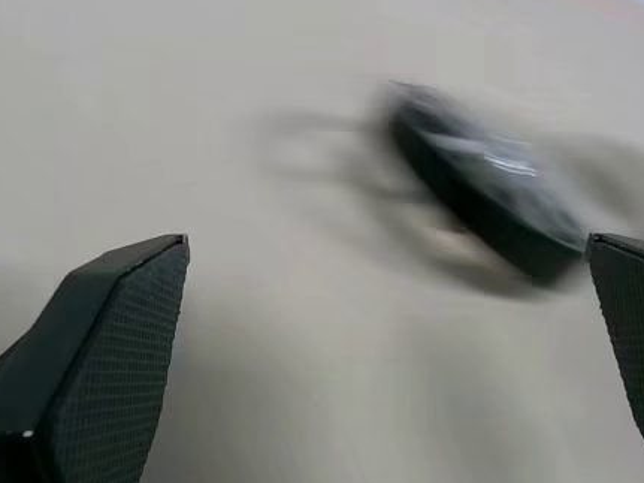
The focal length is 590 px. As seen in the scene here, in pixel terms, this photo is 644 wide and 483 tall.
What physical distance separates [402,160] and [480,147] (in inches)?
1.11

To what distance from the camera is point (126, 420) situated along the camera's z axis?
0.075 meters

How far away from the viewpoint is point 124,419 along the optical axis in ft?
0.246

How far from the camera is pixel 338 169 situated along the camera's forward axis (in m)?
0.201

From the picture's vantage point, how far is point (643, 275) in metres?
0.083

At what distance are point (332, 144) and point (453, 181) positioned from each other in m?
0.065

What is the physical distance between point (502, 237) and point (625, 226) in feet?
0.402

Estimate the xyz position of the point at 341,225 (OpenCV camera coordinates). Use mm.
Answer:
(6, -5, 181)

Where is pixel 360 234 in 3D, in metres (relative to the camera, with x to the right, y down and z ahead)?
(0.012, -0.002, 0.180)

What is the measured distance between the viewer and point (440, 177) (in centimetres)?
15.9

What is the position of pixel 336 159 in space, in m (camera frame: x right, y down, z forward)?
(0.005, -0.029, 0.205)

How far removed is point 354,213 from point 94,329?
12.7cm

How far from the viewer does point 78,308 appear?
2.74 inches

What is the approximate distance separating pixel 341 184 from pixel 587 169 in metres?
0.143

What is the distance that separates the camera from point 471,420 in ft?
0.411

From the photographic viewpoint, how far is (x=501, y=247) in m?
0.157

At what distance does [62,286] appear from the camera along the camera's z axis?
0.074m
